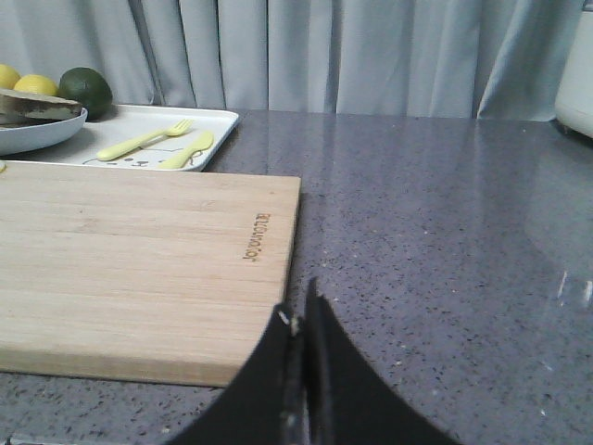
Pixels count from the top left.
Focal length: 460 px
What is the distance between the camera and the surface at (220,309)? 24.0 centimetres
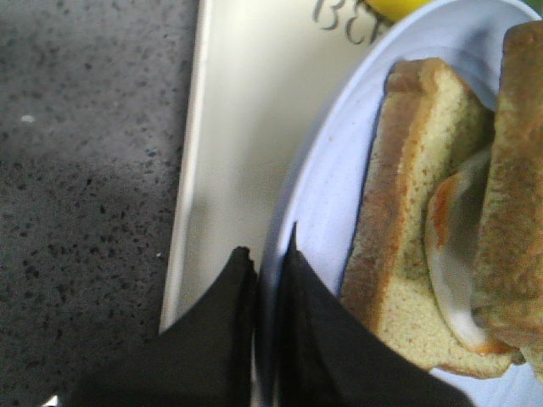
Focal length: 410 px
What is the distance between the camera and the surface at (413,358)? 14.6 centimetres
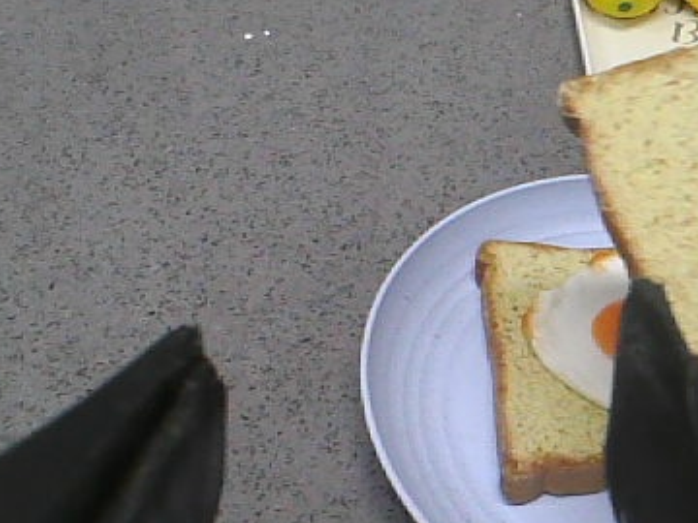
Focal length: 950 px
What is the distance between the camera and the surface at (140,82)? 54.8 centimetres
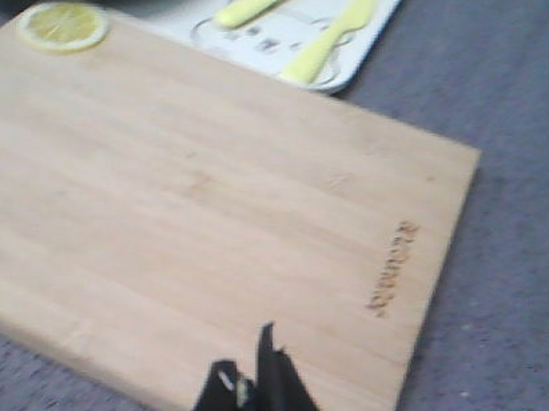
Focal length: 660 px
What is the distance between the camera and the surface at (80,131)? 38.9 centimetres
